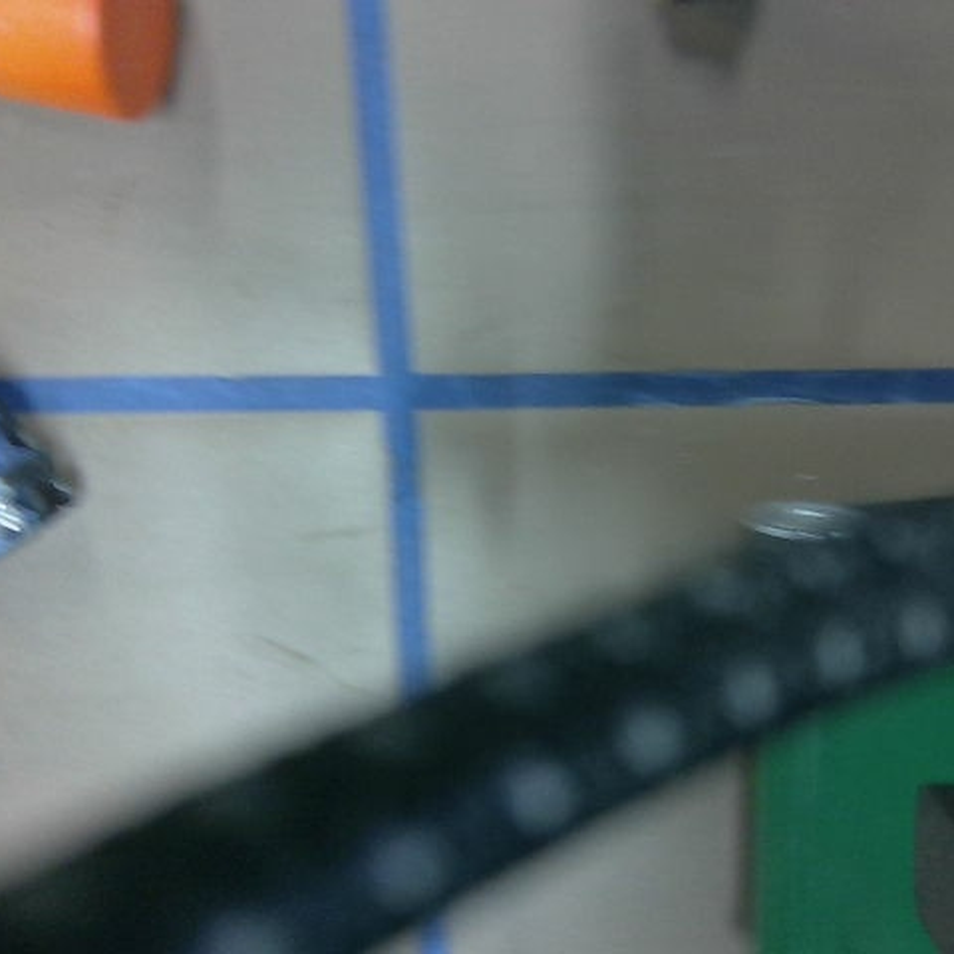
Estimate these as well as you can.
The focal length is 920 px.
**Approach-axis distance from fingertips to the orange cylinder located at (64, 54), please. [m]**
Around 0.052 m forward.

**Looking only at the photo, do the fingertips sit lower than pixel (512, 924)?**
No.

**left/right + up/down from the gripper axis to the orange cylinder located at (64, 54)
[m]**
The gripper should go 0.118 m left and 0.144 m up.

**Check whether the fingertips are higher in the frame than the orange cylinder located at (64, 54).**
No.

